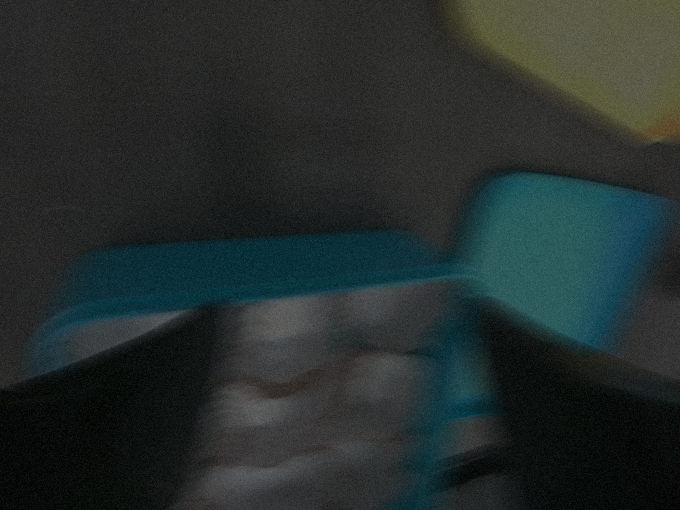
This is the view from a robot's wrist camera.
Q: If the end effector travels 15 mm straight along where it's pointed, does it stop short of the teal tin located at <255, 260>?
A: Yep
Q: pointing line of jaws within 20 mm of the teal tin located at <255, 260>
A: Nope
